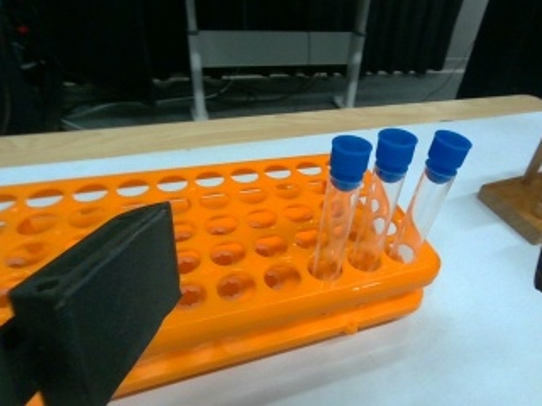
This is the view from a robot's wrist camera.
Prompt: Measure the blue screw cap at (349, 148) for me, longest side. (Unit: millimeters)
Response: 23 millimeters

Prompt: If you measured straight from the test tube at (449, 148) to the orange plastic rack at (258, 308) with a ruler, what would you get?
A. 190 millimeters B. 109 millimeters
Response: B

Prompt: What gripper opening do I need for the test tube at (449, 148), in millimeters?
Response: 13 millimeters

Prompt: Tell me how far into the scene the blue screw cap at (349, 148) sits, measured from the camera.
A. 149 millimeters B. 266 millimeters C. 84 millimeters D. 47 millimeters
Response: A

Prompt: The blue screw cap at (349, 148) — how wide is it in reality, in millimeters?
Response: 14 millimeters

